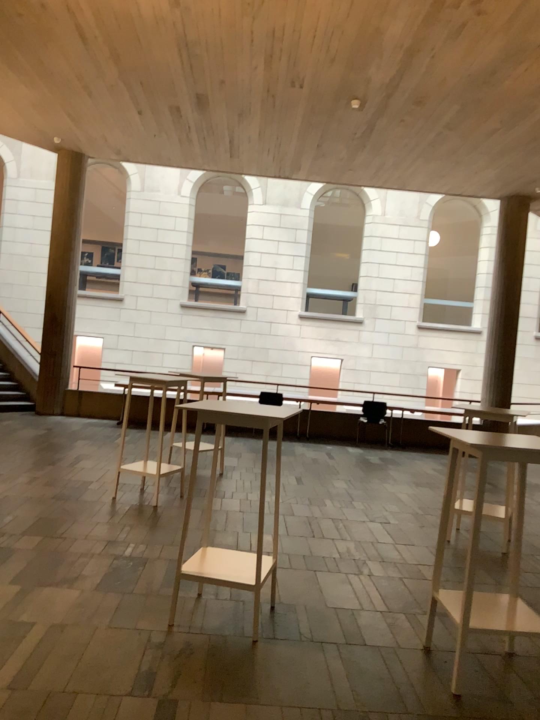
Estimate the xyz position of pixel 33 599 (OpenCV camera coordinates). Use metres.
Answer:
(-1.32, 1.34, 3.33)

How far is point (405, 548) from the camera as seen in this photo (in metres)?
4.73

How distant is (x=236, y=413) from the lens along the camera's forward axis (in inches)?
129

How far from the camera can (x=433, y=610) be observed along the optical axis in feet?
10.8

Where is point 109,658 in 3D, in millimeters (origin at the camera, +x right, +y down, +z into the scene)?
(-752, 1397, 2783)

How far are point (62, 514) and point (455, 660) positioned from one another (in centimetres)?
326

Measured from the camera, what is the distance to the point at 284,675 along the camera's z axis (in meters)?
2.79

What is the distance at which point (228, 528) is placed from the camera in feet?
15.9

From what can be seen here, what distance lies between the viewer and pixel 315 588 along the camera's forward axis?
151 inches

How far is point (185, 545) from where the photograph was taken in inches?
173

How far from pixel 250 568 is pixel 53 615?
106 centimetres

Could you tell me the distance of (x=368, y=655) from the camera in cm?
303

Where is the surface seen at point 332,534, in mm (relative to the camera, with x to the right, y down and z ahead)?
(500, 1454, 4926)

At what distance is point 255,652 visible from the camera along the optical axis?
2959mm
